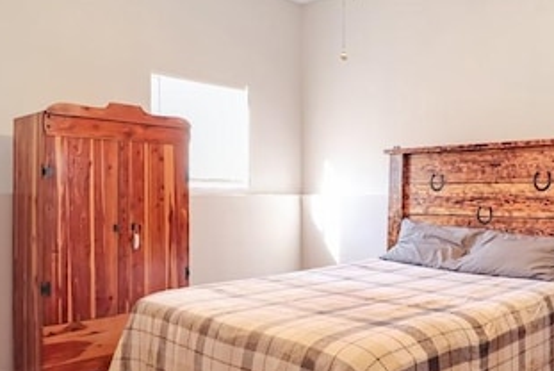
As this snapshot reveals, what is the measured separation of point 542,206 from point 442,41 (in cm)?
152

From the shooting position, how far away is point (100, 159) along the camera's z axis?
3.34 metres

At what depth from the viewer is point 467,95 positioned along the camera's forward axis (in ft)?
12.4

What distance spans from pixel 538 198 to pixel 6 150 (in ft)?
10.8

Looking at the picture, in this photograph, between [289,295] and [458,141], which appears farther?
[458,141]

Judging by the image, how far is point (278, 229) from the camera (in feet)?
16.1

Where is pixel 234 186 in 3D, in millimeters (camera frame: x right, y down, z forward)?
(-332, 14, 4757)

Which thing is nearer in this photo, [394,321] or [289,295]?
[394,321]

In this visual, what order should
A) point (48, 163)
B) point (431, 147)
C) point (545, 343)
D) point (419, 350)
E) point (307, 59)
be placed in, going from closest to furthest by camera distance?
point (419, 350) < point (545, 343) < point (48, 163) < point (431, 147) < point (307, 59)

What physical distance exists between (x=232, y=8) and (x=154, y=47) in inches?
32.9

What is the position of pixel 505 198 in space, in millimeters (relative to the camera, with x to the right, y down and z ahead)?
(1523, 87, 3336)

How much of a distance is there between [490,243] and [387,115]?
162 cm

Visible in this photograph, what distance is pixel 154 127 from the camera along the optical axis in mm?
3545

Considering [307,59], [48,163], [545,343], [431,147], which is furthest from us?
[307,59]

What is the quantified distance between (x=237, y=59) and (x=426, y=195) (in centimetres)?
201

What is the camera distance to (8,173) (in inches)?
142

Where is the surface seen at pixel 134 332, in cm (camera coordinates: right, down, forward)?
(-64, 70, 266)

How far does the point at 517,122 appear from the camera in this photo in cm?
346

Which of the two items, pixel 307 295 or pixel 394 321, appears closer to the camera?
pixel 394 321

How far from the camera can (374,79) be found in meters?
4.46

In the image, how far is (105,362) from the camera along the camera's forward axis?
3311 mm

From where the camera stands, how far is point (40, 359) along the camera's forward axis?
10.3 feet

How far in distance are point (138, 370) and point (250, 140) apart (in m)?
2.57
